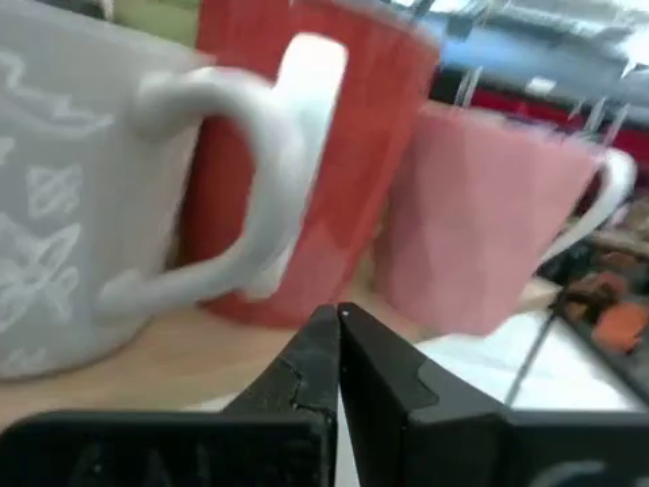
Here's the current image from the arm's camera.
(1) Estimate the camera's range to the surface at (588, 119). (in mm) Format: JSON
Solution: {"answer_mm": 4693}
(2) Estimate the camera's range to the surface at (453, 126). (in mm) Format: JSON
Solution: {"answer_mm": 193}
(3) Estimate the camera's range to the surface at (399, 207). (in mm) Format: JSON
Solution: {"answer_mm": 218}
